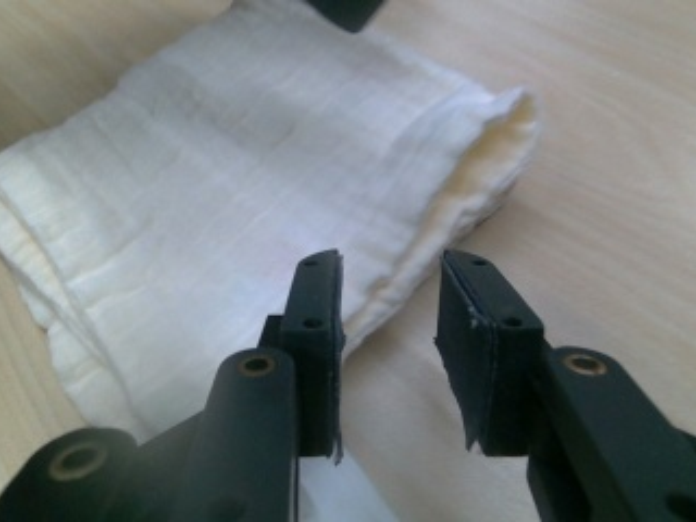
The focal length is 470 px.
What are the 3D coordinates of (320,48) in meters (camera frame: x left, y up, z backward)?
(0.009, 0.073, -0.163)

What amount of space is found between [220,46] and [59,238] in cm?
8.7

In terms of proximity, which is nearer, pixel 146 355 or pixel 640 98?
pixel 146 355

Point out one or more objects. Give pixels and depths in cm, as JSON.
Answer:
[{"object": "cloth", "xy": [238, 164], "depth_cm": 15.3}]

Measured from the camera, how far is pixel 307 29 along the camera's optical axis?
16.8 cm

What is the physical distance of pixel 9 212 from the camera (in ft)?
0.50

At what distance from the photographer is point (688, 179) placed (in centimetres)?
15.9

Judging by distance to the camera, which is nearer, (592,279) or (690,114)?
(592,279)

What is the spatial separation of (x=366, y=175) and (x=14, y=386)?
0.12 metres

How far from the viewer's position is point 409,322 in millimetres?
140

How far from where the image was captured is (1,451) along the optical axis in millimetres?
129

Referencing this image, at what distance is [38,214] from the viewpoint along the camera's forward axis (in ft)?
0.49

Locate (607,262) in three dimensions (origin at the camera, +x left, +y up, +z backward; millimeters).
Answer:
(-80, 0, -145)

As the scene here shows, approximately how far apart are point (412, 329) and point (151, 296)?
7.6 cm

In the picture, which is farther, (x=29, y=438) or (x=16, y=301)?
(x=16, y=301)

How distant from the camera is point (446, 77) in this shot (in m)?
0.15

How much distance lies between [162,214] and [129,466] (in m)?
0.10

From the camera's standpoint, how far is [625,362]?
0.13 meters
